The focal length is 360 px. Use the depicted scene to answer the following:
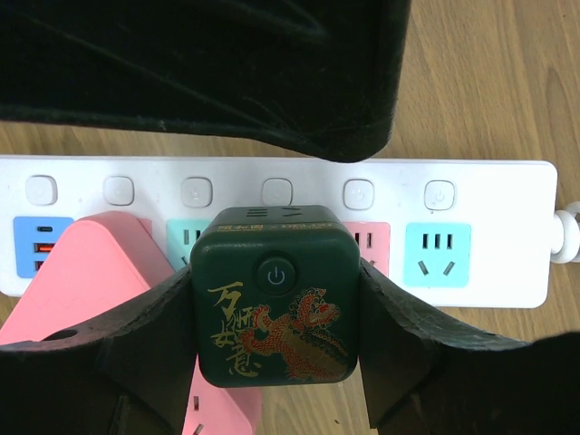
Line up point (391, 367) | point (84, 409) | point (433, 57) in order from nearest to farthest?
point (84, 409), point (391, 367), point (433, 57)

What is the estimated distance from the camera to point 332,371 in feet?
0.404

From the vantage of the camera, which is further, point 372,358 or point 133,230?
point 133,230

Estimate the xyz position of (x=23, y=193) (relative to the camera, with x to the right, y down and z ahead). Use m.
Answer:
(-0.141, -0.014, 0.185)

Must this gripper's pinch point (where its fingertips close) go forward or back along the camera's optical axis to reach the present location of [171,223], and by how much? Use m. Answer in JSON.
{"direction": "forward", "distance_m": 0.038}

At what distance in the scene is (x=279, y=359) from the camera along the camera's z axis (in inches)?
4.76

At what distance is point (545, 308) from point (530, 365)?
8.88 inches

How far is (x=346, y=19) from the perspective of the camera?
45 mm

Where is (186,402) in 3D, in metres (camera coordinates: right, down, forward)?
(-0.034, 0.059, 0.114)

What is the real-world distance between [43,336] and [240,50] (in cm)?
17.7

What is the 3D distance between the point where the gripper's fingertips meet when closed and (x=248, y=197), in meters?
0.050

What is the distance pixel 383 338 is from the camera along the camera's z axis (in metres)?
0.094

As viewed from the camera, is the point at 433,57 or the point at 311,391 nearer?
the point at 433,57

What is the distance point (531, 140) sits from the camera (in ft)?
0.684

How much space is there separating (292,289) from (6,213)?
0.551 ft

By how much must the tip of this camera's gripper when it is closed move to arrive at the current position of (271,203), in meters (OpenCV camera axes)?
(-0.005, -0.028, 0.036)

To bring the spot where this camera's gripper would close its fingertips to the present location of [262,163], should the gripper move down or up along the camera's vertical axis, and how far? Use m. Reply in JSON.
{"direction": "up", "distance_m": 0.048}

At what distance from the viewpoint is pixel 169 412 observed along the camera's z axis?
0.100 meters

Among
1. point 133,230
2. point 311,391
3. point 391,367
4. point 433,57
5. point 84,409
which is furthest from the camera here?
point 311,391

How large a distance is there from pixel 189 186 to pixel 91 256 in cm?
5.6

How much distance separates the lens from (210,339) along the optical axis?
11.9 cm

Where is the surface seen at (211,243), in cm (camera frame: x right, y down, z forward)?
(-2.6, 0.7, 11.5)

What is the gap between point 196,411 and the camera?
167mm

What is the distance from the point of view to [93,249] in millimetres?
159

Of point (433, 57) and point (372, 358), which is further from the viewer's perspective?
point (433, 57)

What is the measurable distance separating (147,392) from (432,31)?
0.728 feet

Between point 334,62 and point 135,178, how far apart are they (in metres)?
0.160
